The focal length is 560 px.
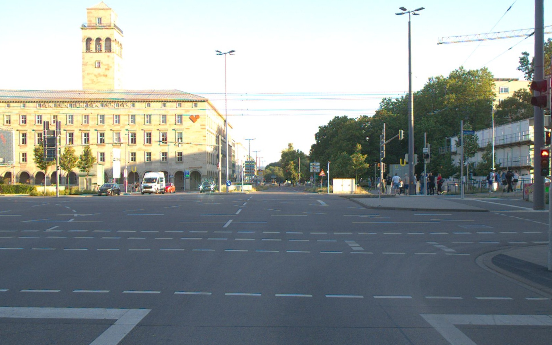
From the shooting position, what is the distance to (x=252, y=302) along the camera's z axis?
7185mm

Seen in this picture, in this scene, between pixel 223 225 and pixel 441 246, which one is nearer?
pixel 441 246

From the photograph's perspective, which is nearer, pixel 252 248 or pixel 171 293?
pixel 171 293

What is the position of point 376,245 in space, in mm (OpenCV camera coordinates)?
(2426, 1664, 13406)

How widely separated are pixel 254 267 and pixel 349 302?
10.1 ft

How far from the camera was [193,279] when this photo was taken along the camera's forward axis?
28.9 feet

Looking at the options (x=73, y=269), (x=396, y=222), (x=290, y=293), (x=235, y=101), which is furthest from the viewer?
(x=235, y=101)

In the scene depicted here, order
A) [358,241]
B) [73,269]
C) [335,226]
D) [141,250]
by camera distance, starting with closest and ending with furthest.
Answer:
1. [73,269]
2. [141,250]
3. [358,241]
4. [335,226]

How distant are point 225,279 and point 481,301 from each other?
3829 mm

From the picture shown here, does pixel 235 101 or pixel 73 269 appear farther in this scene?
pixel 235 101

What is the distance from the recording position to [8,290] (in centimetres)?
782

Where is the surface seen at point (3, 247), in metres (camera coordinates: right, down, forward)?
(-6.11, 1.61, 12.72)

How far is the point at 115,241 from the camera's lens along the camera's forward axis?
13897 millimetres

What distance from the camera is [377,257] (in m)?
11.4

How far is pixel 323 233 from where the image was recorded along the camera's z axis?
16.0 meters

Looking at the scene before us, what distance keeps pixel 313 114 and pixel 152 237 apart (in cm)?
2579

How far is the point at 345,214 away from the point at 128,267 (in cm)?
1407

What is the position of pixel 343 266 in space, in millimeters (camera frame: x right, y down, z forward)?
(1243, 1642, 10239)

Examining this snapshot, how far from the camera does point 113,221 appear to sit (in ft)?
65.3

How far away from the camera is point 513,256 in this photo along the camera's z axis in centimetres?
1179

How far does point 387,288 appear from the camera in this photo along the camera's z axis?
8286 mm

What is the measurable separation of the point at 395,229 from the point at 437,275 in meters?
7.74

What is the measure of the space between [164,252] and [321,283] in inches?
182
